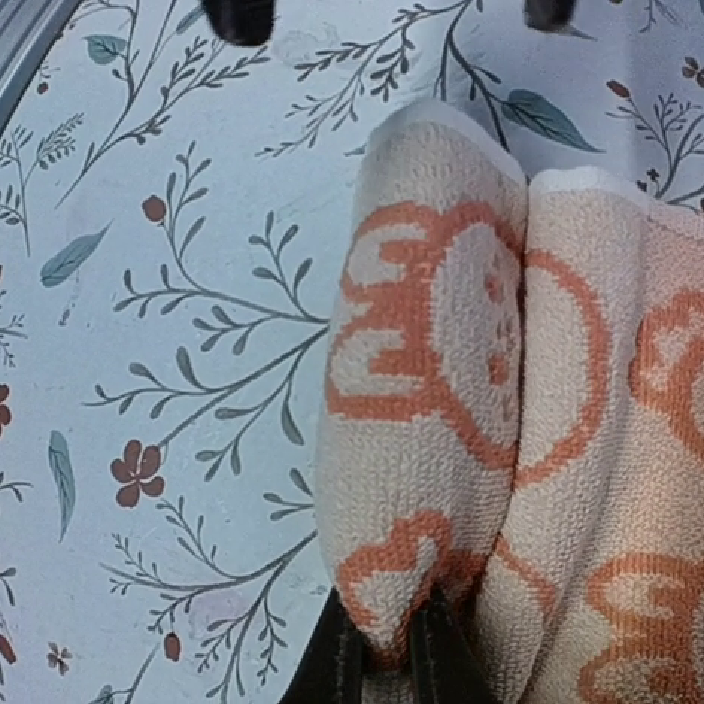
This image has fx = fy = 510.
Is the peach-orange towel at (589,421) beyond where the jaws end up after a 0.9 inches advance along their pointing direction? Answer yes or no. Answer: no
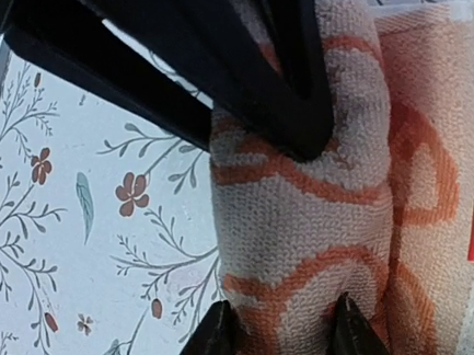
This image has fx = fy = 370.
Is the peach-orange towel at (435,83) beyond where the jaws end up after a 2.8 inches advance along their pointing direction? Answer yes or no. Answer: no
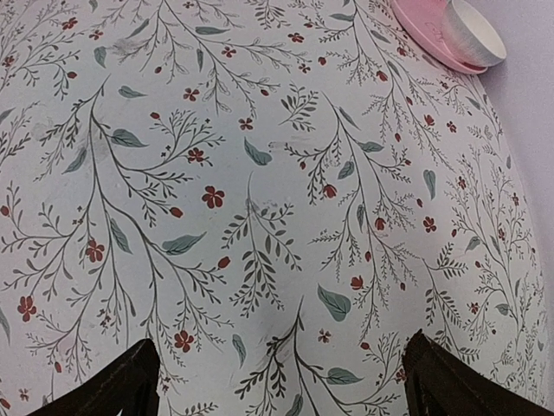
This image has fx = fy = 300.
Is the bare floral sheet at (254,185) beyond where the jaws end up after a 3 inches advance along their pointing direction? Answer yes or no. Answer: yes
